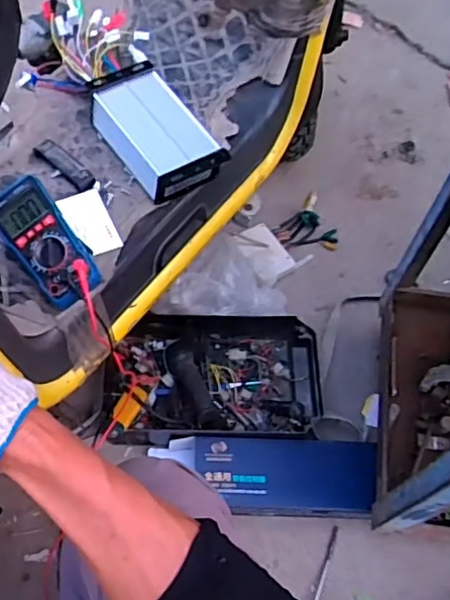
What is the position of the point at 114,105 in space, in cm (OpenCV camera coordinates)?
(-13.6, -22.7, 73.3)

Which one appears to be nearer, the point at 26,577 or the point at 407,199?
the point at 26,577

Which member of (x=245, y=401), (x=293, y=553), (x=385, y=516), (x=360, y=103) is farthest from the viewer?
(x=360, y=103)

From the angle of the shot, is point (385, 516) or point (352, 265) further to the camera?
point (352, 265)

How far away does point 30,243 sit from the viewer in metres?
0.619

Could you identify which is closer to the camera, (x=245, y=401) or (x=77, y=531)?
(x=77, y=531)

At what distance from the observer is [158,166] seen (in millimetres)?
705

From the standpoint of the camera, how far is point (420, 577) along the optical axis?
0.878 metres

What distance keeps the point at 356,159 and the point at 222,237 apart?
35.9 centimetres

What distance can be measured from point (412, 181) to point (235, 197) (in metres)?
0.504

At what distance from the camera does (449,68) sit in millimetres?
1351

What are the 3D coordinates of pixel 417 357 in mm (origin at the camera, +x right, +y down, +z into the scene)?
(289, 93, 930)

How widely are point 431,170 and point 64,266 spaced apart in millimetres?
864

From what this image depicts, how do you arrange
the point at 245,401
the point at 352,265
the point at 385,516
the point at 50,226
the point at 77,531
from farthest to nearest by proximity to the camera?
the point at 352,265
the point at 245,401
the point at 385,516
the point at 50,226
the point at 77,531

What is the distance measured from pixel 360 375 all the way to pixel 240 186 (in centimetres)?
43.3

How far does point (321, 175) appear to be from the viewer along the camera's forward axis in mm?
1244

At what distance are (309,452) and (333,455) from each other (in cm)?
3.6

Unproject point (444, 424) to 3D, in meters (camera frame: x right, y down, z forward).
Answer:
(0.326, 0.193, 0.907)

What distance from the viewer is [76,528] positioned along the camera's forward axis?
1.113 ft

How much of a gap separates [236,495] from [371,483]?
0.201 m

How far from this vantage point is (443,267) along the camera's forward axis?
107.7 cm

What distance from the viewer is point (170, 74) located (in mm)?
842

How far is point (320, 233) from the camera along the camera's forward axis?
45.27 inches
